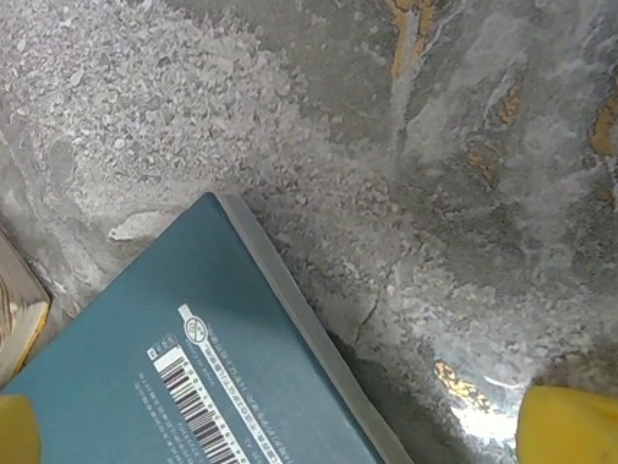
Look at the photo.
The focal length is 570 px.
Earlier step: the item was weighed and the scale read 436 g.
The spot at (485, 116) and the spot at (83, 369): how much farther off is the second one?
~1.7 inches

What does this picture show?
It shows a dark teal, book-like object with a barcode lying on a mottled grey surface, with the tips of a yellow gripper at the bottom corners.

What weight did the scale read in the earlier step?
The scale read 436 g.

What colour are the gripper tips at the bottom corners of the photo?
Yellow

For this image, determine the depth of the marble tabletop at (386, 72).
~3.7 inches

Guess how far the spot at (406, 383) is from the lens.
~4.2 inches

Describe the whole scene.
A flat, dark teal object that looks like a book lies on a grey, stone-patterned surface with white and orange-brown patches. It has a barcode and pale printed text on the side facing up. Part of a brownish object shows at the left edge, and yellow gripper tips show in the bottom corners.

